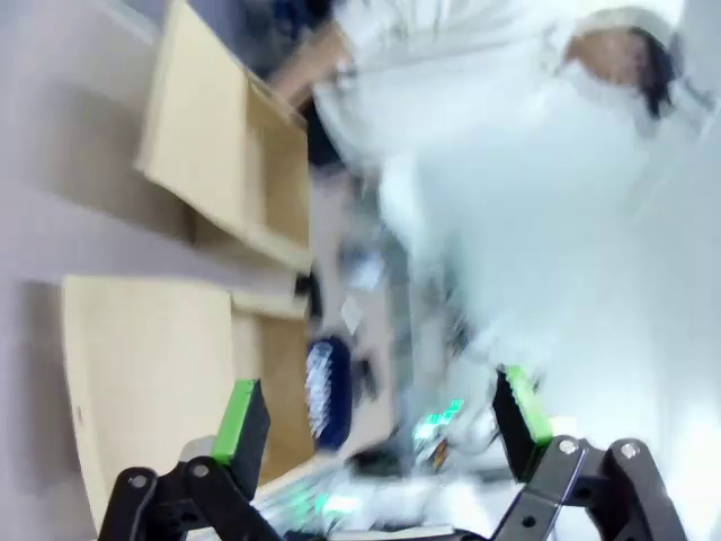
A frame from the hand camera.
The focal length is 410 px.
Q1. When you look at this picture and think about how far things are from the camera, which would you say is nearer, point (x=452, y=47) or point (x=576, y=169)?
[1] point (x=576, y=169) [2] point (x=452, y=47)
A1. 2

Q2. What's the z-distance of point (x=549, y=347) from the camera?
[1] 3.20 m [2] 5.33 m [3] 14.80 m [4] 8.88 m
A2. 1

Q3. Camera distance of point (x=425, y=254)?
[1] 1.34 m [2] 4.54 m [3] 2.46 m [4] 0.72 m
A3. 3

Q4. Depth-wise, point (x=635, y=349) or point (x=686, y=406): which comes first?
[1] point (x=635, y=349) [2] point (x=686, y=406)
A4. 2

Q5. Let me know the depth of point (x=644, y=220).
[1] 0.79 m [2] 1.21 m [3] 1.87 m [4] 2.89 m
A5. 4

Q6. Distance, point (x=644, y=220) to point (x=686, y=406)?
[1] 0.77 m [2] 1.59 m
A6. 2

